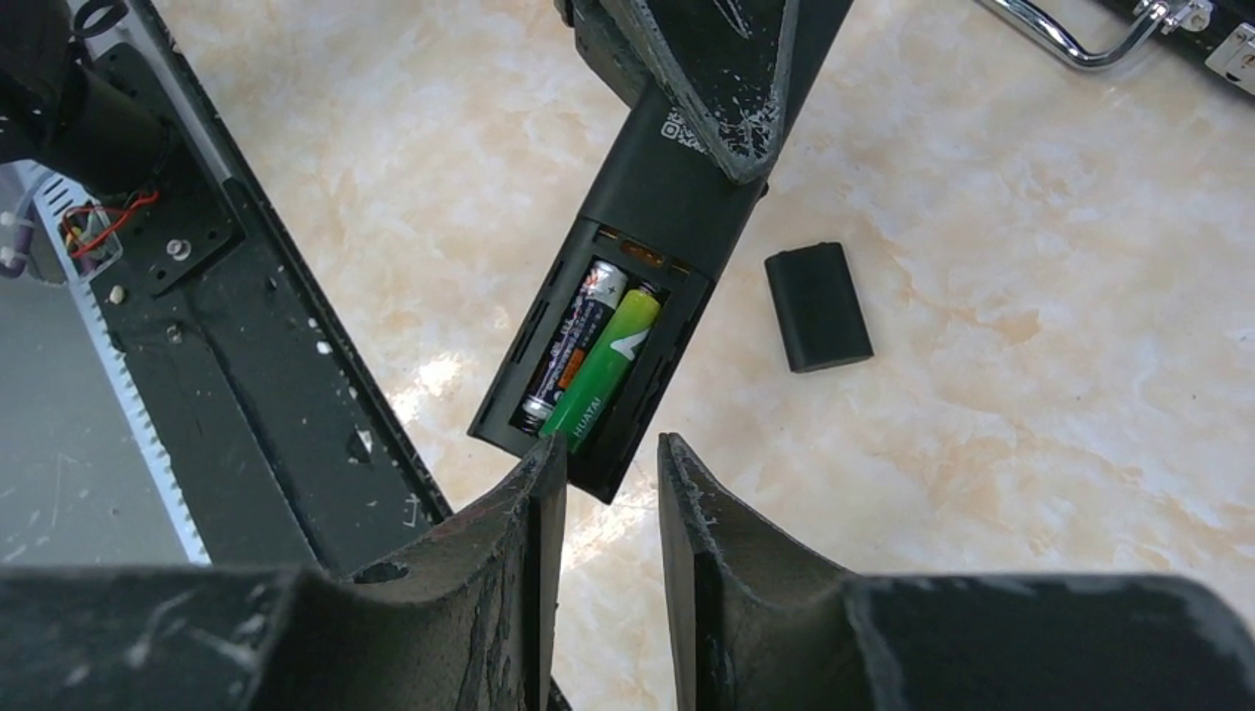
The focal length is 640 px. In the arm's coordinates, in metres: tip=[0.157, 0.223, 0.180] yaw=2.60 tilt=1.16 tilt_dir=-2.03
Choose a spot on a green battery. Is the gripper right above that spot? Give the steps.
Green battery: at (577, 411)
Where the gripper would land: (614, 450)
Error right in the picture ≈ -0.007 m
Error up in the picture ≈ 0.008 m
Picture right, in the arm's axes = (cos(yaw), sin(yaw)) = (cos(2.60), sin(2.60)) = (-0.857, 0.516)
Picture up, in the arm's axes = (-sin(yaw), cos(yaw)) = (-0.516, -0.857)
Move = error right × picture right + error up × picture up = -0.007 × (-0.857, 0.516) + 0.008 × (-0.516, -0.857) = (0.002, -0.010) m
Target = tip + move = (0.157, 0.223) + (0.002, -0.010) = (0.159, 0.213) m
Distance to move = √(0.002² + (-0.010)²) = 0.010 m
Lined up (within 0.02 m)? 0.010 < 0.02, so yes
